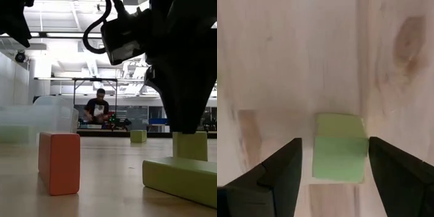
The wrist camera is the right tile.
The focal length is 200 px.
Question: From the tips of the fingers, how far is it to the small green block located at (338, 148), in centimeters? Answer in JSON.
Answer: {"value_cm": 0.3}

